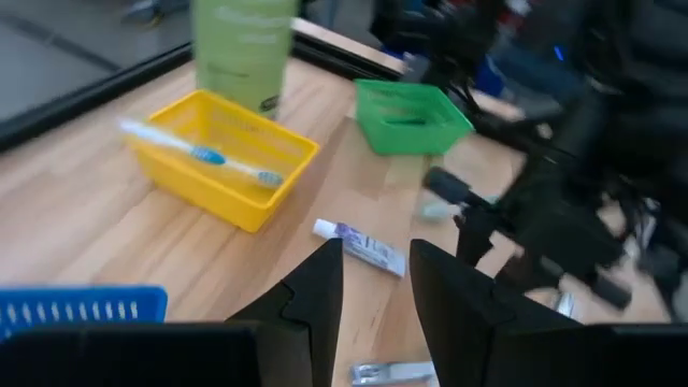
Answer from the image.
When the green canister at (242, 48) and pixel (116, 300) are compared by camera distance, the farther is the green canister at (242, 48).
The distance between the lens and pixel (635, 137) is 213 millimetres.
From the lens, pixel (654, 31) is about 222 millimetres away.
